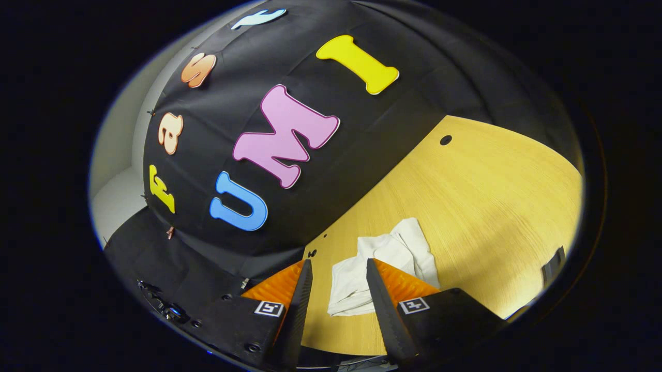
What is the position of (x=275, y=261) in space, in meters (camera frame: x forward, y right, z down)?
(0.975, -0.379, 0.542)

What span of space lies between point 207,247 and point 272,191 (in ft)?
2.57

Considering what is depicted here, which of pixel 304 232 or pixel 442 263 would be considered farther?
pixel 304 232

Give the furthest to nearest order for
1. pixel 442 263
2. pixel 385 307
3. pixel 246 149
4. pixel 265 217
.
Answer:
pixel 265 217
pixel 246 149
pixel 442 263
pixel 385 307

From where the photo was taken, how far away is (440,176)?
44.0cm

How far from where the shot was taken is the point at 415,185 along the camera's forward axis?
0.53 metres

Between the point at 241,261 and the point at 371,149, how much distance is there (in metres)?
1.16

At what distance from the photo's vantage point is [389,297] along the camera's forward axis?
7.8 cm

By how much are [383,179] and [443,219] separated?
422 mm

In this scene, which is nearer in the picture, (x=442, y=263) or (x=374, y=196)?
(x=442, y=263)

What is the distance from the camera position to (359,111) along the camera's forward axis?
546mm

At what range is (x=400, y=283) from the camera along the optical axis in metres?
0.09

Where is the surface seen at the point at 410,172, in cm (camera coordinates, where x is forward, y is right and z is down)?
(59.6, 30.8, -7.7)

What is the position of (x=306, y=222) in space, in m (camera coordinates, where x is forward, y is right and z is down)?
(0.844, -0.133, 0.192)

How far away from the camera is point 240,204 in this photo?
2.346 ft

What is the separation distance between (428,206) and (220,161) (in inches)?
31.26

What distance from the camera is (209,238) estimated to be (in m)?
0.82

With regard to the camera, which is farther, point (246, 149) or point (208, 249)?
point (208, 249)

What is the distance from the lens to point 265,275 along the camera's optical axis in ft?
3.19

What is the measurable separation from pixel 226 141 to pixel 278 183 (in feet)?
1.01

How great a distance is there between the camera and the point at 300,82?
459 millimetres

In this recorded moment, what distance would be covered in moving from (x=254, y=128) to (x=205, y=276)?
1295 millimetres

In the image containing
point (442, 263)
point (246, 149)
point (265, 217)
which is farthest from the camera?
point (265, 217)
